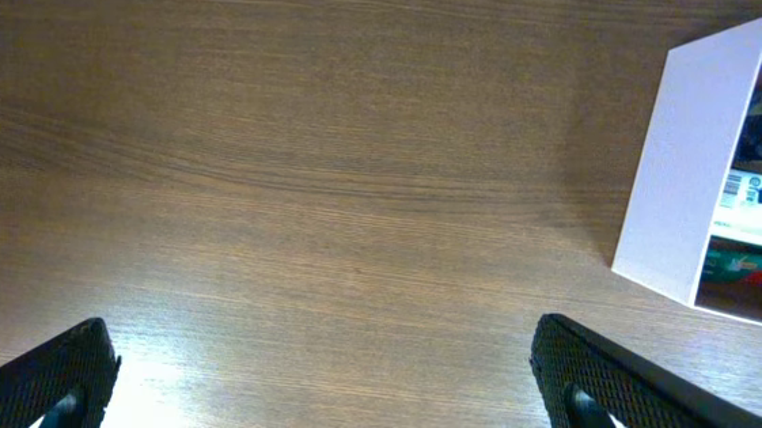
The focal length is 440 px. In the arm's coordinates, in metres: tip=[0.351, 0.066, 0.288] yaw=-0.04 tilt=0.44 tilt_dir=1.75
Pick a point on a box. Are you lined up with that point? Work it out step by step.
Box: at (700, 122)
Where the gripper would land: (362, 213)
Gap right in the image ≈ 0.237 m
Gap up in the image ≈ 0.075 m
Image right, in the arm's axes = (cos(yaw), sin(yaw)) = (cos(-0.04), sin(-0.04)) = (0.999, -0.040)
Image up, in the arm's axes = (-sin(yaw), cos(yaw)) = (0.040, 0.999)
Move = gap right × image right + gap up × image up = 0.237 × (0.999, -0.040) + 0.075 × (0.040, 0.999) = (0.240, 0.065) m
New position = tip + move = (0.351, 0.066) + (0.240, 0.065) = (0.591, 0.131) m
Length of the move = √(0.240² + 0.065²) = 0.249 m
Lined up (within 0.02 m)? 0.249 ≥ 0.02, so no
